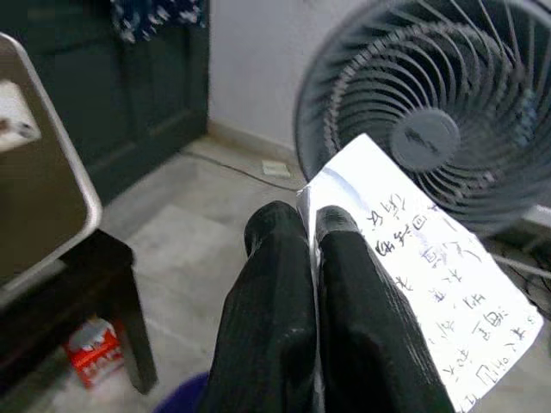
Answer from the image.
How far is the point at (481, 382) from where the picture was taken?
0.103 meters
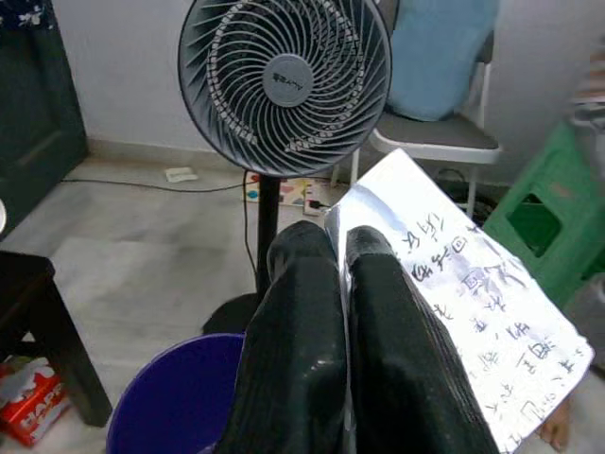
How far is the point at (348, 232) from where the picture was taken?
0.096 meters
